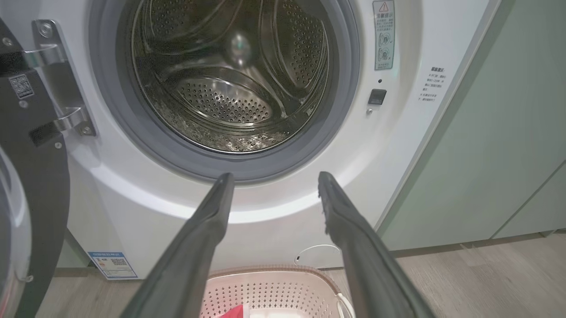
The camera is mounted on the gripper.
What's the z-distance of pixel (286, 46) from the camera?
about 59.3cm
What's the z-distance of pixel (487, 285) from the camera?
about 59.1cm
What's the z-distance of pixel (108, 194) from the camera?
about 33.7cm
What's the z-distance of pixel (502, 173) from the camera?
about 44.3cm
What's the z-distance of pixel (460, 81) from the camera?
about 30.3cm
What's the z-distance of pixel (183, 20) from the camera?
about 52.2cm
